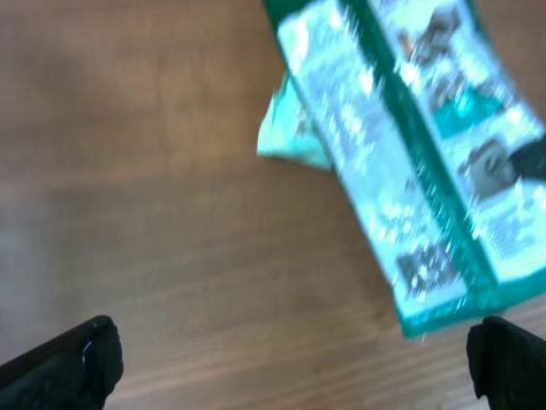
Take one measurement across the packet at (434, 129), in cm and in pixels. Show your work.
Real size ≈ 12.3 cm
Edges: (337, 173), (516, 94)
Size in the image = sqrt((516 - 337)^2 + (173 - 94)^2) = 196 px
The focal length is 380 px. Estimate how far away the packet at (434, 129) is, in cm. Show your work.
Distance from the camera = focal length * real size / size in the image = 380 * 12.3 / 196 = 23.8 cm
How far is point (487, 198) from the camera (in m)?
0.237
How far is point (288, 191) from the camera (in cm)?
29.9
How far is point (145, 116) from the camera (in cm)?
29.1
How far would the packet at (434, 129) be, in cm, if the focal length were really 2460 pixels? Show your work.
Distance from the camera = focal length * real size / size in the image = 2460 * 12.3 / 196 = 154.4 cm
